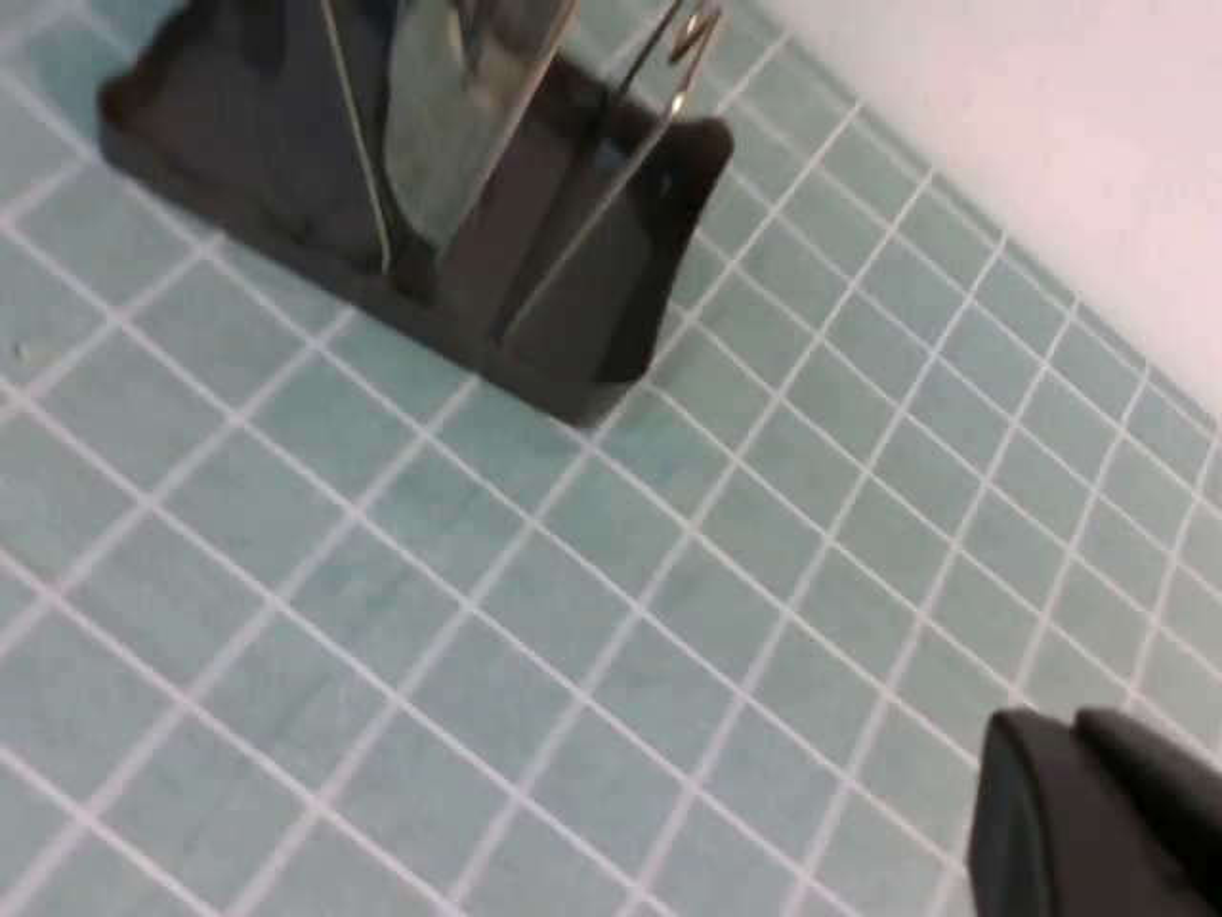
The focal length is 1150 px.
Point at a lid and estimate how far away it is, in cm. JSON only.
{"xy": [449, 94], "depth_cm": 29.6}
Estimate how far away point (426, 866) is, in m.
0.347
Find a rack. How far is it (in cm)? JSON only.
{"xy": [573, 287], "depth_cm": 45.0}
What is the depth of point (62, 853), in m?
0.311
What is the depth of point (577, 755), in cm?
38.0
